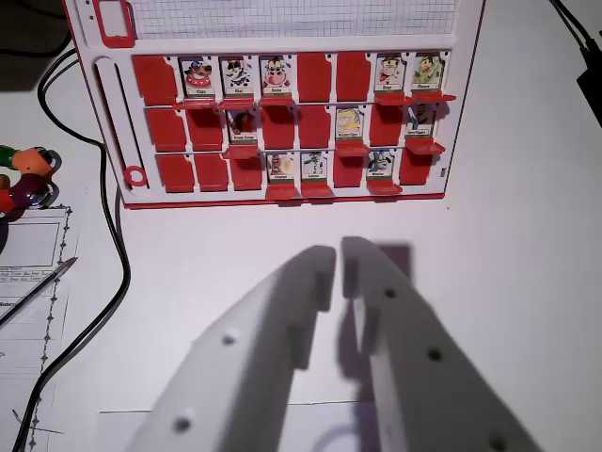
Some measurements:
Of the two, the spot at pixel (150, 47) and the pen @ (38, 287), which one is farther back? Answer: The pen @ (38, 287).
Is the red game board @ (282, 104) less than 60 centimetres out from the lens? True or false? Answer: True.
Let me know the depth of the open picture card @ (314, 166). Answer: 31.0 centimetres.
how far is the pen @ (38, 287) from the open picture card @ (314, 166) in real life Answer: 27.2 centimetres.
